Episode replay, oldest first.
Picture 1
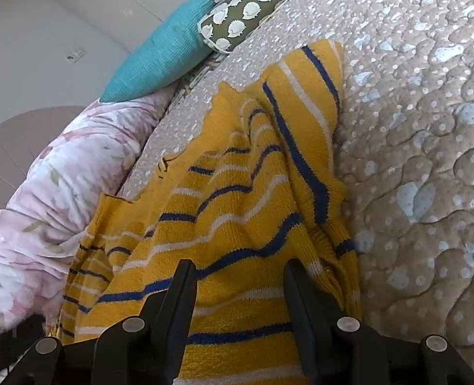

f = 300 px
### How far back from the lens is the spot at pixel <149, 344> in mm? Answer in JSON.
{"value_mm": 73}

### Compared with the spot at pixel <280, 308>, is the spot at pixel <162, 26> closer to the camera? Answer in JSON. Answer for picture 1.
{"value": false}

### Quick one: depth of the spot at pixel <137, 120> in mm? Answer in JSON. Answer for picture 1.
{"value_mm": 818}

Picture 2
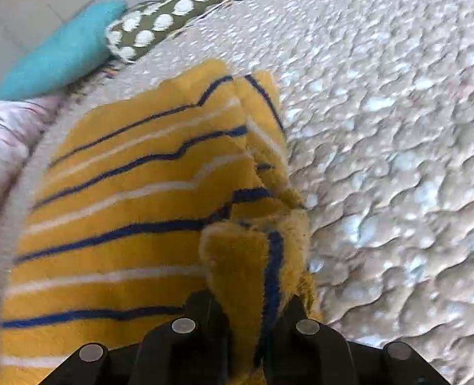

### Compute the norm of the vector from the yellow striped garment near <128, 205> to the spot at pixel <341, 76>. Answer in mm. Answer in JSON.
{"value_mm": 190}

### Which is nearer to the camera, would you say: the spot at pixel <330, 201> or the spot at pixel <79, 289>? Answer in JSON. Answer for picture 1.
{"value": "spot at pixel <330, 201>"}

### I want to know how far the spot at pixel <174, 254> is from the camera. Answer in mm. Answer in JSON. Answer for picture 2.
{"value_mm": 127}

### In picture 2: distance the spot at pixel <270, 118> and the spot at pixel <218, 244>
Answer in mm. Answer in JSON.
{"value_mm": 124}

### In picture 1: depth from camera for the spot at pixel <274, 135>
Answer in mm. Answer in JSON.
{"value_mm": 172}

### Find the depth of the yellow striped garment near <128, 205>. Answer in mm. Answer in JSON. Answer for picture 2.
{"value_mm": 151}

